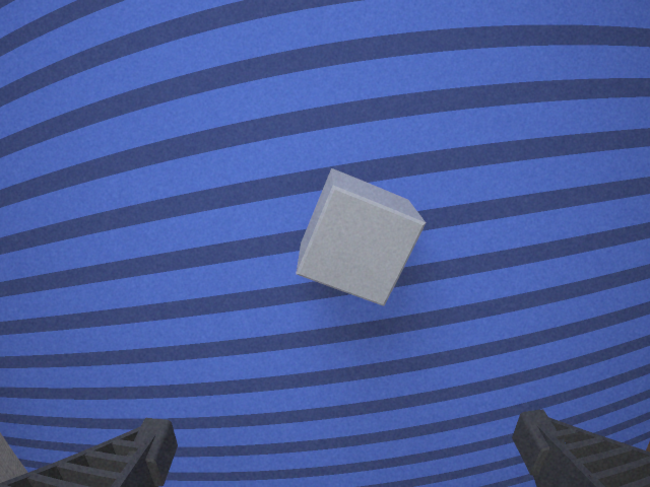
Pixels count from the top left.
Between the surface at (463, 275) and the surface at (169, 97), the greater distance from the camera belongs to the surface at (463, 275).
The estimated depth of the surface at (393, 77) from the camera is 0.165 m.
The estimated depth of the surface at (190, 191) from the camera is 0.182 m.
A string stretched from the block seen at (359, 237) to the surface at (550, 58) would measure 0.121 m.
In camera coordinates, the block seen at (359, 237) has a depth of 0.151 m.
